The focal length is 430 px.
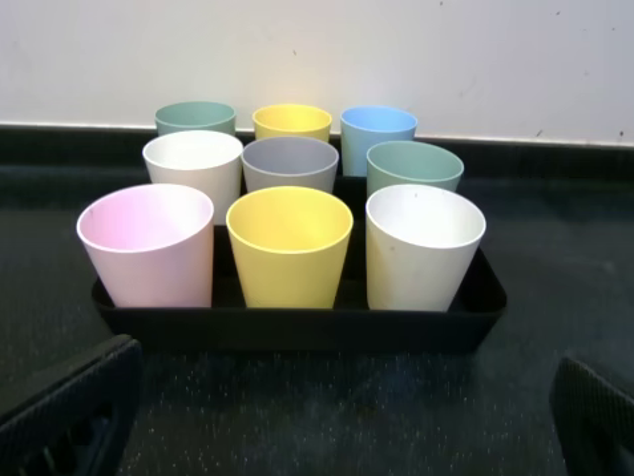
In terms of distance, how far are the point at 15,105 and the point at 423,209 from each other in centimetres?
43.8

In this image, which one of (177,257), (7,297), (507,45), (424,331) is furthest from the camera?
(507,45)

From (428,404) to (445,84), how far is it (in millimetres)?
339

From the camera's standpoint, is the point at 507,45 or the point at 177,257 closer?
the point at 177,257

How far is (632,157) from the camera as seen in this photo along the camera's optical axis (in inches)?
19.70

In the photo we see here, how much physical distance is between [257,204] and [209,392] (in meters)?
0.119

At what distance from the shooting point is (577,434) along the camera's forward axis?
0.079 meters

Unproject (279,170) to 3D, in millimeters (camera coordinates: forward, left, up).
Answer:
(367, 31, 57)

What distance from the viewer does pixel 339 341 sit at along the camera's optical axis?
0.277 m

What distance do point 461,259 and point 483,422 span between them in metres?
0.094

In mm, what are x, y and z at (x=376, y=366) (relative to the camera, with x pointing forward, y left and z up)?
(277, -39, -83)

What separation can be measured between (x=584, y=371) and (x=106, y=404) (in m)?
0.097

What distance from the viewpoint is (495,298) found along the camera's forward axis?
282 mm

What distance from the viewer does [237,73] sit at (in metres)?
0.441

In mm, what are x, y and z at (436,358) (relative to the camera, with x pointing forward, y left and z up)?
(284, -80, -80)

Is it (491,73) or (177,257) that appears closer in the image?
(177,257)

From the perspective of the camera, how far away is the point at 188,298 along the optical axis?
267 millimetres

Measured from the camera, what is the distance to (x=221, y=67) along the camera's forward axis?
0.438m

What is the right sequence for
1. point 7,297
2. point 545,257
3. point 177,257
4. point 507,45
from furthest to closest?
point 507,45 > point 545,257 > point 7,297 > point 177,257

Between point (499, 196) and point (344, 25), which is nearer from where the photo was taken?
point (344, 25)

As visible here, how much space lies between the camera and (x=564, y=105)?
47.5 centimetres

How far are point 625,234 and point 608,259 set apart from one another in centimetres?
6.4

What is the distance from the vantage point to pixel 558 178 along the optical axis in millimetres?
510
